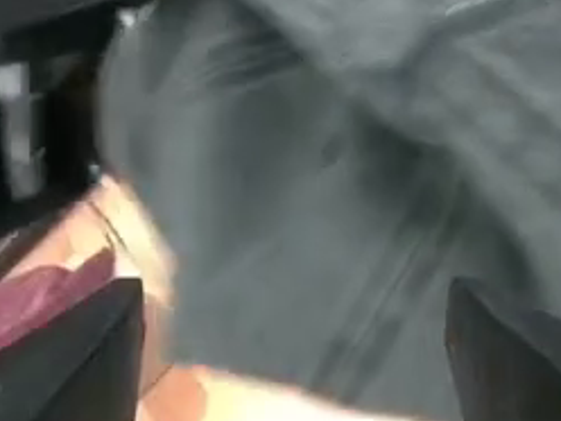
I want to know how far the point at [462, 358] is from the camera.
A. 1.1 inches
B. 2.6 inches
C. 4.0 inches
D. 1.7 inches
C.
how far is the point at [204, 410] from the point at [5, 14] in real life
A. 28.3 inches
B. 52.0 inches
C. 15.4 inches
C.
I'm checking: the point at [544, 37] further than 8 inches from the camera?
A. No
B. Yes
A.
